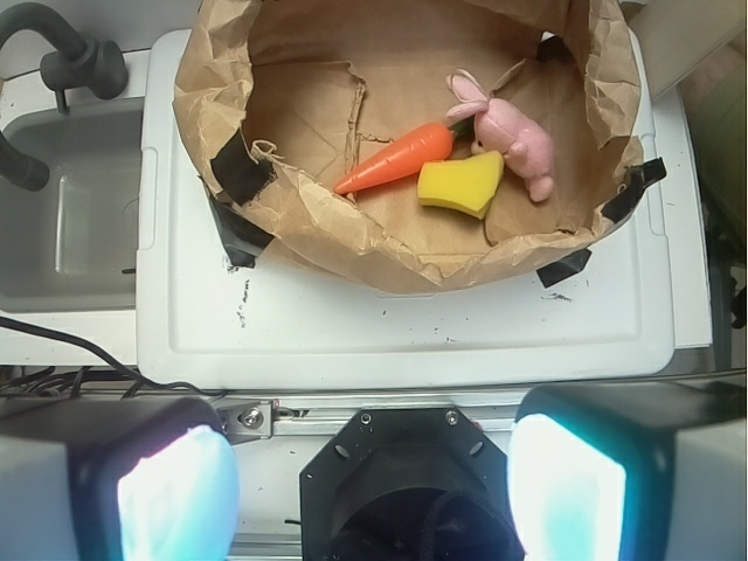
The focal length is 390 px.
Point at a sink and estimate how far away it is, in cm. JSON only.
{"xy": [71, 212], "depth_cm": 32.1}
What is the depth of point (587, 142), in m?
0.277
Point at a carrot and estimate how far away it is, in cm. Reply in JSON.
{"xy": [399, 157], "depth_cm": 27.7}
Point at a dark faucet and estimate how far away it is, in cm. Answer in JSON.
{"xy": [60, 59], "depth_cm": 28.0}
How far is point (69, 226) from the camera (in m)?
0.320
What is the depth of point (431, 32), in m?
0.296
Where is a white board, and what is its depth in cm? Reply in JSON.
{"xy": [410, 326], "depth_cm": 29.1}
